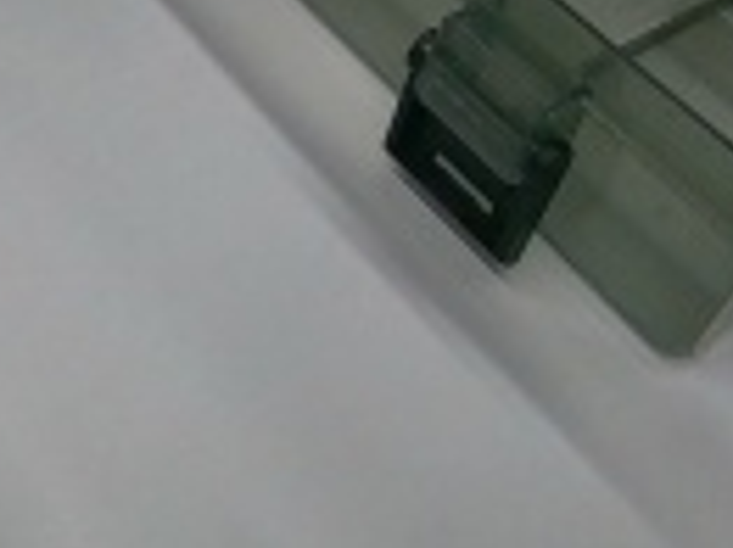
Ranking the spot at column 148, row 153 and the spot at column 679, row 243 by distance from the camera, which comes out farther?
the spot at column 148, row 153
closer to camera: the spot at column 366, row 349 or the spot at column 170, row 47?
the spot at column 366, row 349
Estimate how far from the lens the spot at column 567, row 383 is.
around 0.175 meters
Roughly how far is the spot at column 170, row 47 from the spot at column 8, row 327 in the actual scene?
around 0.059 meters
distance from camera to the spot at column 8, row 148?
around 0.183 meters
